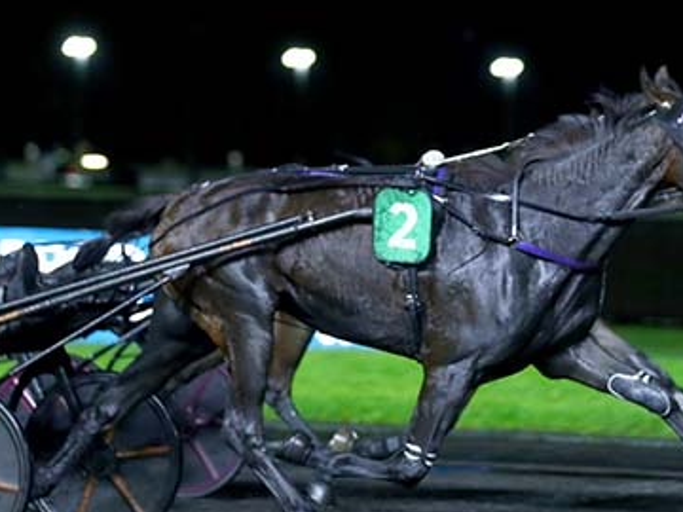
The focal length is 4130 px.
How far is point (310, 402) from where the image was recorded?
27.9m

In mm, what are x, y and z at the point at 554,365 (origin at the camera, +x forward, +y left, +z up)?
(17027, -880, -450)

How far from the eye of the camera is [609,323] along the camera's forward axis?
4186 centimetres

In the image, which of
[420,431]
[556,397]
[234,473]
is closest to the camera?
[420,431]

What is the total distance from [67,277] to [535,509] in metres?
3.13

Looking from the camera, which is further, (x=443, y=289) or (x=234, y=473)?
(x=234, y=473)

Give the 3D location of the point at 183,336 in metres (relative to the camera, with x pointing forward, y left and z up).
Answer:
(17.34, 0.66, -0.34)

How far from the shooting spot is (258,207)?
55.9 feet

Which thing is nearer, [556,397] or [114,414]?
[114,414]

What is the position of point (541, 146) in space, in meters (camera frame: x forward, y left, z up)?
(16.89, -0.82, 0.45)

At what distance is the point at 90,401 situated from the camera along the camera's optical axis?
1747 cm

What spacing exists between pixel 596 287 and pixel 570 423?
1023 cm

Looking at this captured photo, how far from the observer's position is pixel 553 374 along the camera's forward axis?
56.1 ft

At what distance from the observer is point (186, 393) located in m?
19.4

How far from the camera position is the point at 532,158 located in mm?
16782

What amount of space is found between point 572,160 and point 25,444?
2509mm

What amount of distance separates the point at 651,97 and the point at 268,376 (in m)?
2.19

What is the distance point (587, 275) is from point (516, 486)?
15.9 feet

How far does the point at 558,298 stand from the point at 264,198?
150cm

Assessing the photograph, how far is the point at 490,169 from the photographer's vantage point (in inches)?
661

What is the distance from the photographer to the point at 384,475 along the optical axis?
1598 centimetres

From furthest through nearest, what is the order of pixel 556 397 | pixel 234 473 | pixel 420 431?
1. pixel 556 397
2. pixel 234 473
3. pixel 420 431
